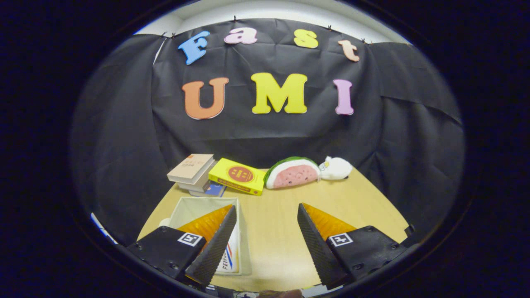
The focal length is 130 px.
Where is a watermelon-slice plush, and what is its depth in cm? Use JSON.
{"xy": [295, 171], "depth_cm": 61.9}
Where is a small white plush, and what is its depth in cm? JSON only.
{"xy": [336, 168], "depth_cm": 64.6}
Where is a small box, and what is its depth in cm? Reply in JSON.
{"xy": [232, 174], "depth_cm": 60.3}
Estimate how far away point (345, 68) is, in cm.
67.5
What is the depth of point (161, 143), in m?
0.757
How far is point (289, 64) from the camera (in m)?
0.678
